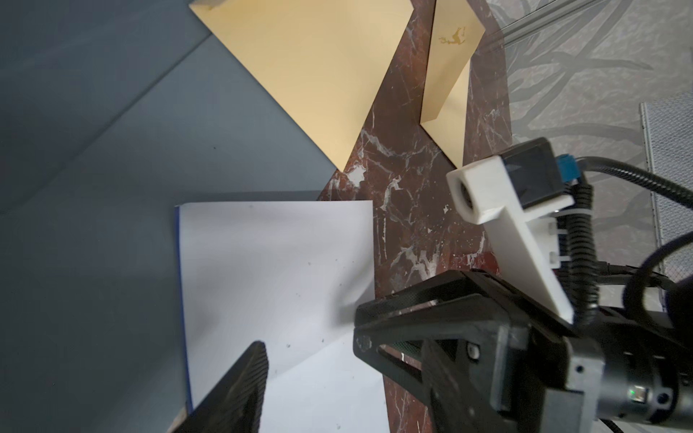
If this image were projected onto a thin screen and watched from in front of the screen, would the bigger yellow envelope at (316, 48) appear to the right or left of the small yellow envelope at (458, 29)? Left.
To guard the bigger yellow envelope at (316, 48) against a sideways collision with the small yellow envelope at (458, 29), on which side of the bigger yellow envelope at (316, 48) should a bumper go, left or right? Right.
